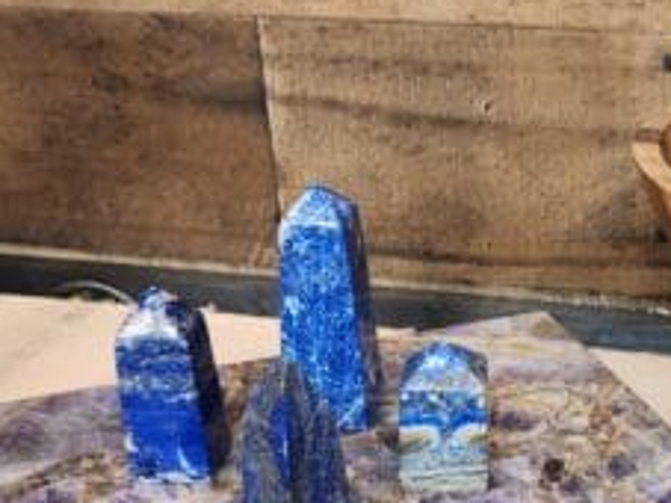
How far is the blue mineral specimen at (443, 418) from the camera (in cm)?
63.3
